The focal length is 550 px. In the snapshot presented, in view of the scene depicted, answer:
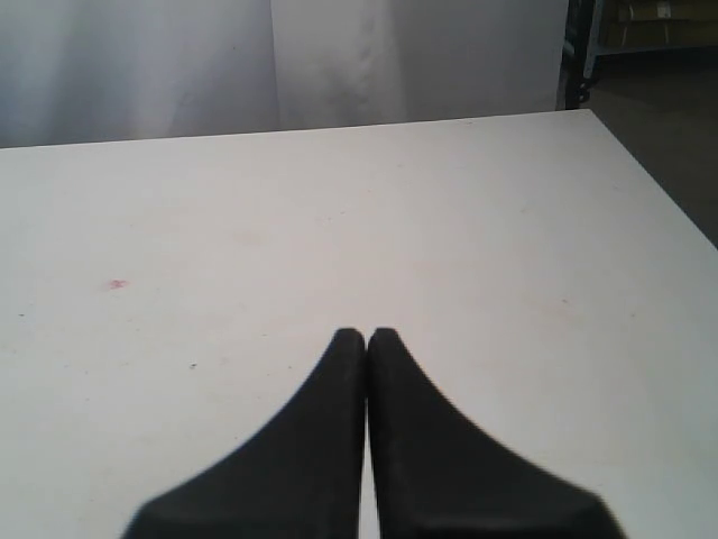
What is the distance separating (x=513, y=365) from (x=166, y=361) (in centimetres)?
22.7

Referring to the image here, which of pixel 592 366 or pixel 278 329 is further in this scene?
pixel 278 329

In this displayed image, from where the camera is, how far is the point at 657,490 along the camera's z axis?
0.277 meters

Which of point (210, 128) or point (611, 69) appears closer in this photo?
point (210, 128)

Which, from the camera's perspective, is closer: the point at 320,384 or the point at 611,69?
the point at 320,384

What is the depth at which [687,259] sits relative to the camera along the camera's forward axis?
1.383ft

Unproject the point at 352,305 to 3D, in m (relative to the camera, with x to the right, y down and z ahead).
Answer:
(-0.004, 0.044, 0.405)

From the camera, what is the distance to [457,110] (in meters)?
0.816

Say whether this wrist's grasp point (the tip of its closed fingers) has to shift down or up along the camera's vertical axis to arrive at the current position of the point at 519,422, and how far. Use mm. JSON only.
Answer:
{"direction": "down", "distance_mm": 66}

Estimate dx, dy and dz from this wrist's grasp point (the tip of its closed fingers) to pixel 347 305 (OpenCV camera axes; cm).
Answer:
(-0.9, 1.0, 28.6)

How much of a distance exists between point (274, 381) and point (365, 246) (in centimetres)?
15.4

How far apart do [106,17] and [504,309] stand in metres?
0.646

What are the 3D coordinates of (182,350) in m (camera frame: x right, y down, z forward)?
(-0.120, 0.071, 0.380)

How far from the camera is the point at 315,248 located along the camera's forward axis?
468 mm

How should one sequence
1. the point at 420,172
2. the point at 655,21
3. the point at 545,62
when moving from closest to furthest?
1. the point at 420,172
2. the point at 545,62
3. the point at 655,21

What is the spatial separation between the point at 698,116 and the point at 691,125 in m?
0.105

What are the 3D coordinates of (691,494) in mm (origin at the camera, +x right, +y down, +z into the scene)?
(164, 122, 274)

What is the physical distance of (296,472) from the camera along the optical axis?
64 mm

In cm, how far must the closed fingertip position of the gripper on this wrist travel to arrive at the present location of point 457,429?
4.7

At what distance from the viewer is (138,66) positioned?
76.1 cm

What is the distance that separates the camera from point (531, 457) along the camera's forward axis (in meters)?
0.296

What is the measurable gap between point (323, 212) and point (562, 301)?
226mm

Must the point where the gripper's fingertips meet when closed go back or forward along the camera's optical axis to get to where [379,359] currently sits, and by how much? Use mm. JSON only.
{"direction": "back", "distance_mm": 21}

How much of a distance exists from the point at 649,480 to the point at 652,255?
200 mm

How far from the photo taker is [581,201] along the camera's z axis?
49.9 centimetres

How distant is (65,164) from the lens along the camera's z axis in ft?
2.095

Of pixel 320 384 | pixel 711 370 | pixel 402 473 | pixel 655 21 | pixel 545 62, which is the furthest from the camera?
pixel 655 21
